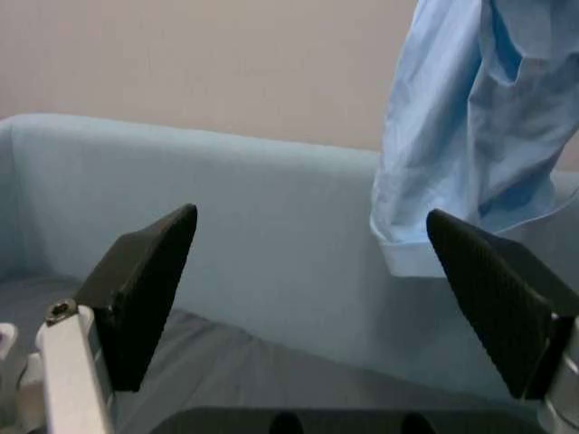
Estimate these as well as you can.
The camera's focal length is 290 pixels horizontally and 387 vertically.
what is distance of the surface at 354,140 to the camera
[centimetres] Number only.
74.0

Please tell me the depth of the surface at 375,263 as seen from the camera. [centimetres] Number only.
67.4

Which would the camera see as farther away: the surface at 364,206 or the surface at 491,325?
surface at 364,206

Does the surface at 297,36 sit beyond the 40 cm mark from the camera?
Yep

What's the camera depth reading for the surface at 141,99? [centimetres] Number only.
82.8

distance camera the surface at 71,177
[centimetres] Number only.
82.4

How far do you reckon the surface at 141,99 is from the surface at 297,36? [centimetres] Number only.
45.9

